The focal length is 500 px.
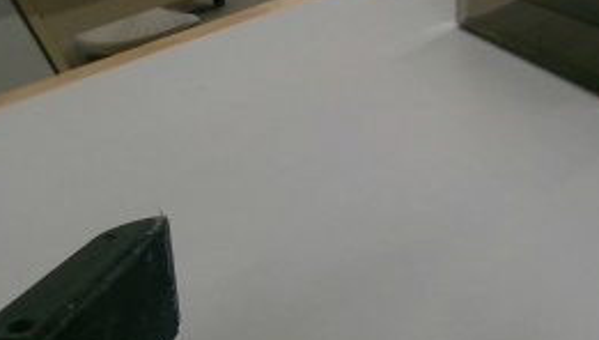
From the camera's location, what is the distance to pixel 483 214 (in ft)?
0.65

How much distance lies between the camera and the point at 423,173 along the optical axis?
226 millimetres

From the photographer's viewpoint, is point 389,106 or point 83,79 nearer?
point 389,106

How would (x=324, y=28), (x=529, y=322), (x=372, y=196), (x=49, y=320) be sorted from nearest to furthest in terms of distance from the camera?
1. (x=49, y=320)
2. (x=529, y=322)
3. (x=372, y=196)
4. (x=324, y=28)

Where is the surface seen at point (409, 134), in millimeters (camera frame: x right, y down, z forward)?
(56, -18, 250)

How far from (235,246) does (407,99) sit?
0.420 feet

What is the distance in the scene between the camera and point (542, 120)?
0.24 metres

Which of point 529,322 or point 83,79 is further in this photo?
point 83,79

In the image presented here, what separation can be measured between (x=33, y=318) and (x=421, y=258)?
148 mm

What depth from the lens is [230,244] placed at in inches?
8.51

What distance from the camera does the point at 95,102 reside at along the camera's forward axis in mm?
345

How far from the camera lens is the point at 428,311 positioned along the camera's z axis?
17.0cm

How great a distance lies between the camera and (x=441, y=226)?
198 millimetres

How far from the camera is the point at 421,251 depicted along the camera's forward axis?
7.52 inches

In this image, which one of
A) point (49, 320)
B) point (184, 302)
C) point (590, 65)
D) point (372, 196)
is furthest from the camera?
point (590, 65)

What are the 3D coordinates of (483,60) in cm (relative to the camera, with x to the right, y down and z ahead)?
(10.9, -6.5, 29.1)

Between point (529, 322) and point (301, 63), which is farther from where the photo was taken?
point (301, 63)

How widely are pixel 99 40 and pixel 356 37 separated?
167.0 centimetres

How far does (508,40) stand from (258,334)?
223 mm

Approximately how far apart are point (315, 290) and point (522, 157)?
11.4 cm

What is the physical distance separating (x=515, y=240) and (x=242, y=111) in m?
0.17

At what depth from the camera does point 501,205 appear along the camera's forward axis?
0.657 ft

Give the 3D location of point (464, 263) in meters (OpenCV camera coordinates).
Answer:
(0.063, 0.035, 0.182)
